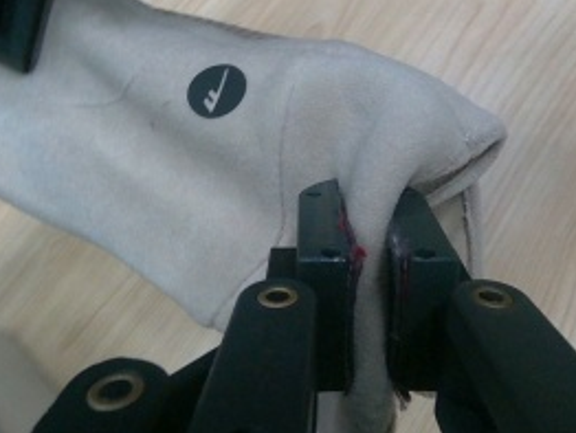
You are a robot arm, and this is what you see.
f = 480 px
Prompt: Not the pixel distance, the real one: how far is the glove @ (176, 117) from the round black logo @ (220, 84) in millimeters? Spell it out.
Response: Fifteen millimetres.

Prompt: Tell me if the round black logo @ (220, 84) would slide into a 7 millimetres opening without touching the sides. Reply YES or NO.
Response: NO.

Prompt: Depth to the glove @ (176, 117), please. Use millimeters. Spell it out.
Response: One hundred thirty-four millimetres.

